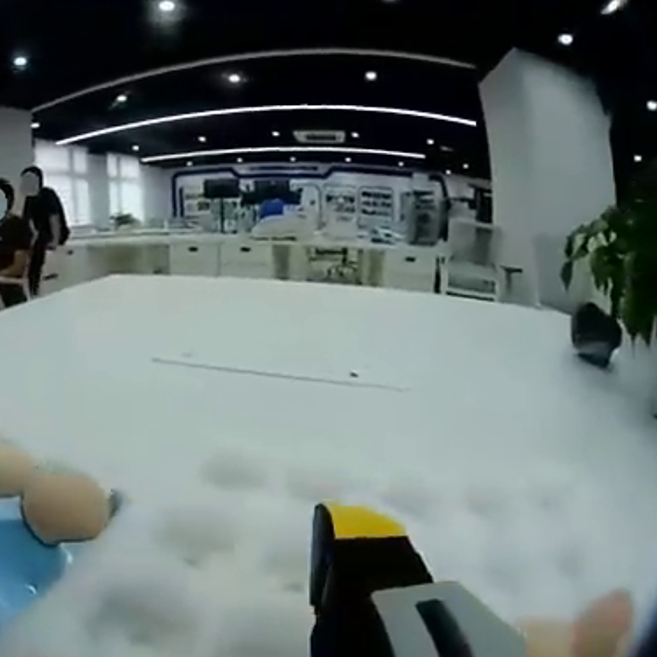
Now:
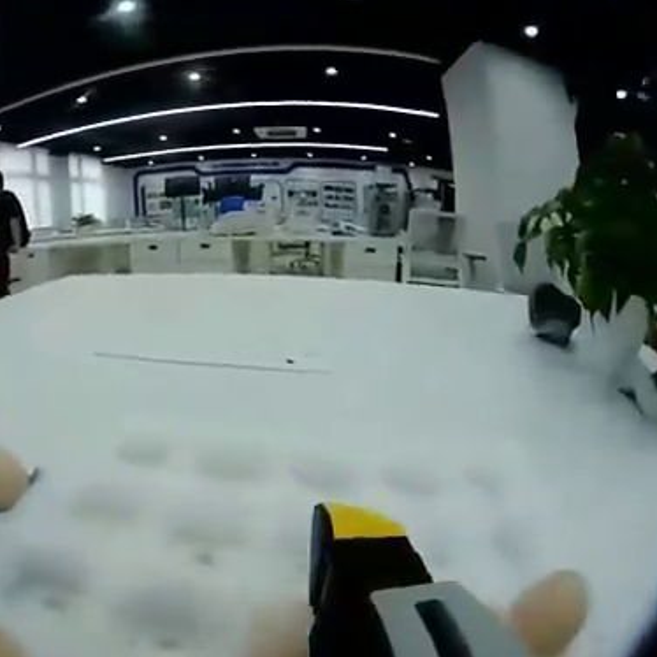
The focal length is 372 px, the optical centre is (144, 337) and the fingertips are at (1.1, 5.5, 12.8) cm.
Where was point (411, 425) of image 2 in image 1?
[468, 444]
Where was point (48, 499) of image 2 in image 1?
[123, 521]
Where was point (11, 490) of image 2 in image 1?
[92, 516]
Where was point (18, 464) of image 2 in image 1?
[96, 486]
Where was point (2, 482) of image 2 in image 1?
[81, 507]
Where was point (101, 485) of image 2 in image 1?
[161, 501]
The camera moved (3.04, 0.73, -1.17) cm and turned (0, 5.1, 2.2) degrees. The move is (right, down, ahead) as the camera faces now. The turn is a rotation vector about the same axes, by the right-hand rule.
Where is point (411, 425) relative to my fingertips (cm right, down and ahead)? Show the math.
In image 1: (468, 444)
Lens distortion: too large to triangulate
Depth ~ 24.1 cm
Right of the camera ~ 21.9 cm
Down from the camera ~ 7.3 cm
Offset = (right, down, depth) - fingertips = (21.9, 7.3, 24.1) - (1.1, 5.5, 12.8) = (20.8, 1.8, 11.3) cm
Between the fingers? no
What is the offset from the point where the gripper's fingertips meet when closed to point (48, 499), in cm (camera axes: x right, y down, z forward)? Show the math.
In image 1: (123, 521)
Lens distortion: too large to triangulate
Depth ~ 17.5 cm
Right of the camera ~ -5.0 cm
Down from the camera ~ 8.4 cm
Offset = (right, down, depth) - fingertips = (-5.0, 8.4, 17.5) - (1.1, 5.5, 12.8) = (-6.1, 2.9, 4.7) cm
Between the fingers? no
